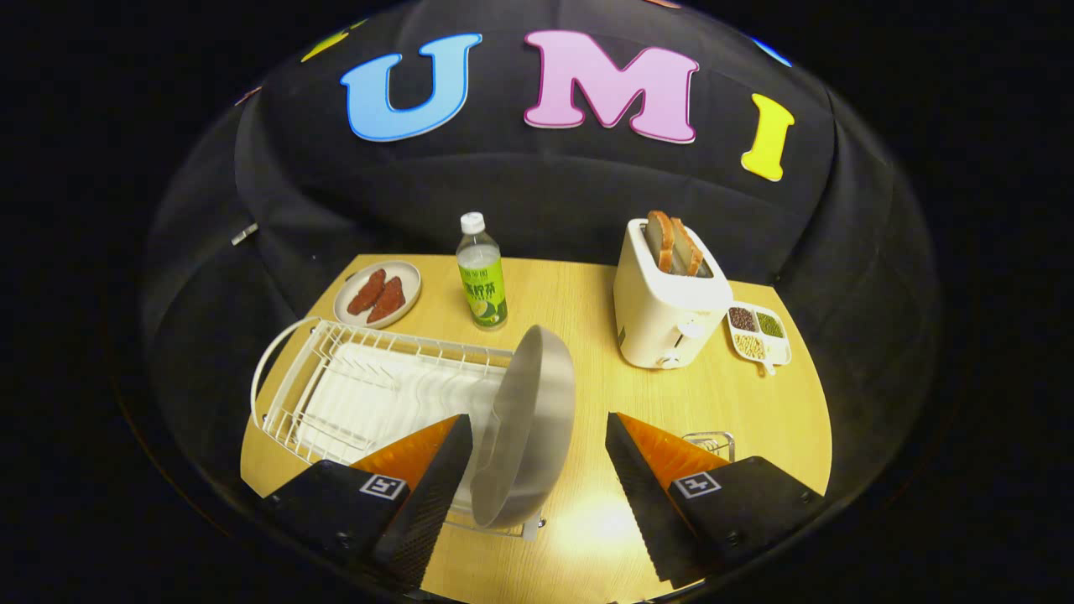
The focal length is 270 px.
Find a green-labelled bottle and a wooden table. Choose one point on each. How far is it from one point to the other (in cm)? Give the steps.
Green-labelled bottle: at (481, 273), depth ≈ 35.2 cm
Wooden table: at (580, 294), depth ≈ 50.9 cm
Gap across the image ≈ 15.2 cm
Depth gap = 50.9 - 35.2 = 15.7 cm
Total distance = √(gap across the image² + depth gap²) = √(15.2² + 15.7²) = 21.9 cm
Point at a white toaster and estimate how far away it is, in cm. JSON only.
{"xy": [667, 315], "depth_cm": 29.8}
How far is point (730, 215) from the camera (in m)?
0.548
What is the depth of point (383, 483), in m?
0.062
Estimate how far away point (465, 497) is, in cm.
24.0
